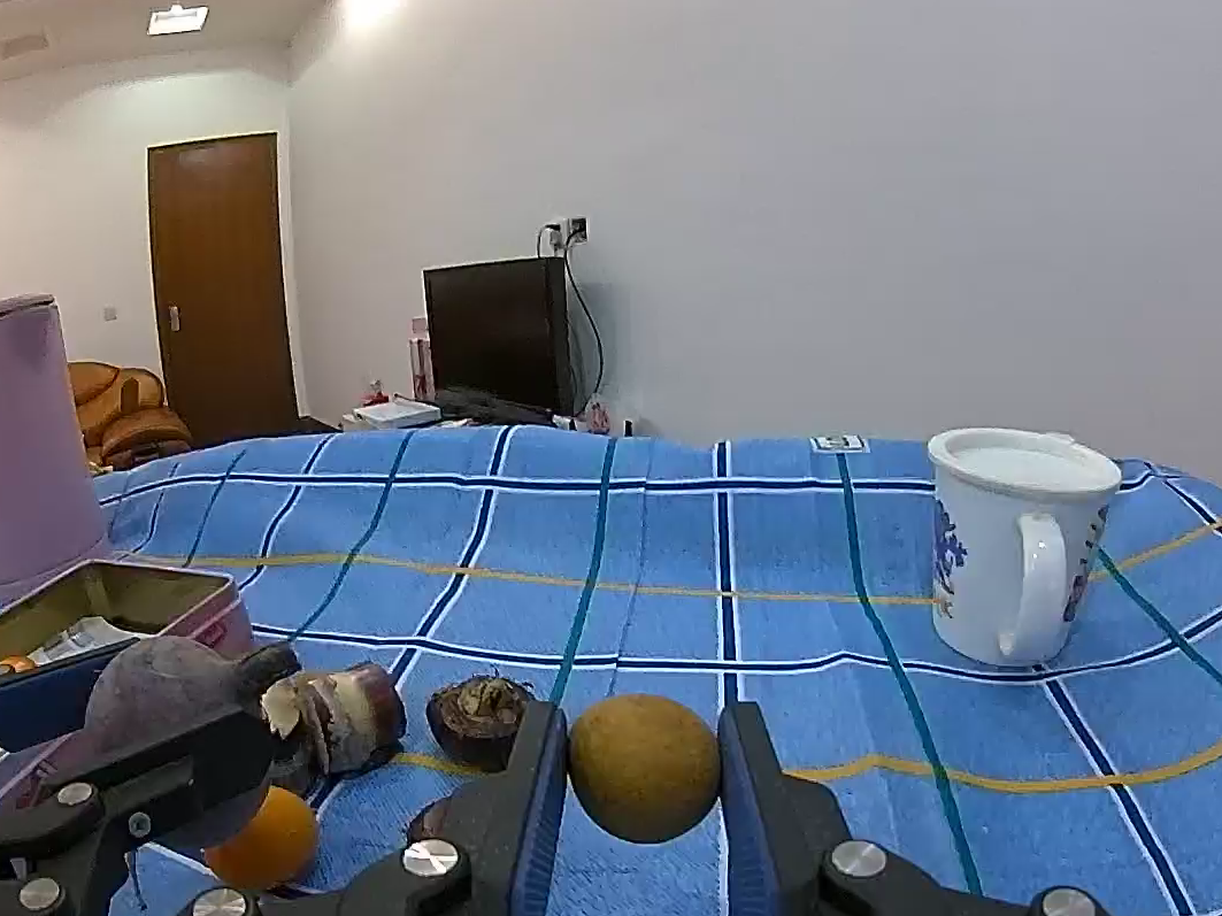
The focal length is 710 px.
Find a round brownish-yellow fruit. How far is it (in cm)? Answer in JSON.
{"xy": [643, 757], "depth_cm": 10.9}
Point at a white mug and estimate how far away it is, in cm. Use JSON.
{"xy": [1020, 503], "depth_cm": 27.3}
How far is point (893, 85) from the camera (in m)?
1.089
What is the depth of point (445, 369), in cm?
232.5
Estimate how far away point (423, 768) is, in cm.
25.9
